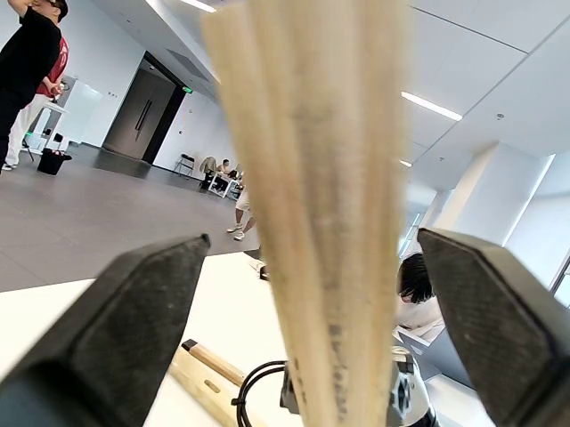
Estimate the real-world distance between the surface at [194, 345] and the surface at [460, 251]. Roughly is fine. Reply in plain English.
Going straight from the surface at [194, 345] to the surface at [460, 251] covers 475 mm.
Estimate the real-world distance between the surface at [225, 364] and the surface at [182, 363]. Roughly is fine. Reply in plain English.
Going straight from the surface at [225, 364] to the surface at [182, 363] covers 66 mm.
Estimate the real-world distance between the surface at [489, 365] and the surface at [184, 294]. Roughly is fine. Reply in plain English.
Going straight from the surface at [489, 365] to the surface at [184, 294] covers 78 mm.
Camera-to-surface at [460, 251] range? Roughly is fine. Reply in plain English.
Along the camera's viewing axis, the surface at [460, 251] is 72 mm out.
Camera-to-surface at [489, 365] range? Roughly is fine. Reply in plain English.
The surface at [489, 365] lies at roughly 60 mm from the camera.
How far away from the viewer does the surface at [184, 294] sit? Roughly is fine. Reply in plain English.
The range from the camera to the surface at [184, 294] is 78 mm.
